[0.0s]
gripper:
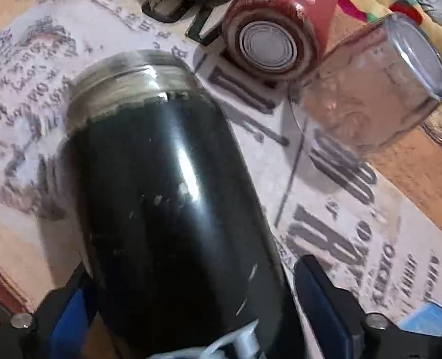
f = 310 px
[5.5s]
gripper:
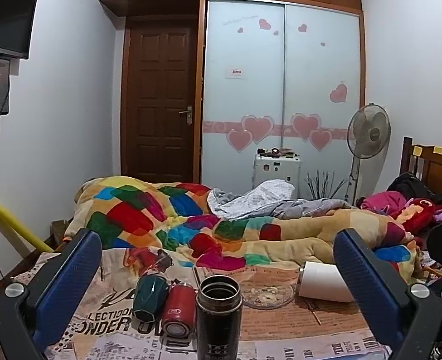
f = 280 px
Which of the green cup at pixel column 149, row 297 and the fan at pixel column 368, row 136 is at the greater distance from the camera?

the fan

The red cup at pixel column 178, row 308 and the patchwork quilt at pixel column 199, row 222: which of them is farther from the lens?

the patchwork quilt

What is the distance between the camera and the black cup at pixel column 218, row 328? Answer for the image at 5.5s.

32.8 centimetres

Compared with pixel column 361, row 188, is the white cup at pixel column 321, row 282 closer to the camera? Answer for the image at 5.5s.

yes

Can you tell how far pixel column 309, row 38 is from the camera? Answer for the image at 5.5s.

219.3 centimetres

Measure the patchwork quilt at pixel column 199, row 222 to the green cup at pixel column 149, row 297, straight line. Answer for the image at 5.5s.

64.0 centimetres

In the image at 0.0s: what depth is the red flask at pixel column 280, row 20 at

13.8 centimetres

